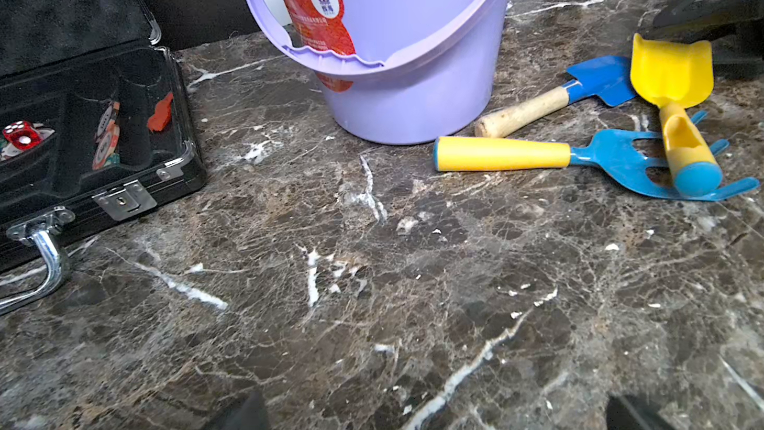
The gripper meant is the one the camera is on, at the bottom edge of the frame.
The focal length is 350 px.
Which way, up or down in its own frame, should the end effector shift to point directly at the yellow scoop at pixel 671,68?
Move up.
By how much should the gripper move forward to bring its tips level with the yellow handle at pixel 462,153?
Something like 19.3 cm.
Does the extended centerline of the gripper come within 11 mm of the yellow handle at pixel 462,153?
No
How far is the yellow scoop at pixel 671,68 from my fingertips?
About 35.5 cm straight-line.
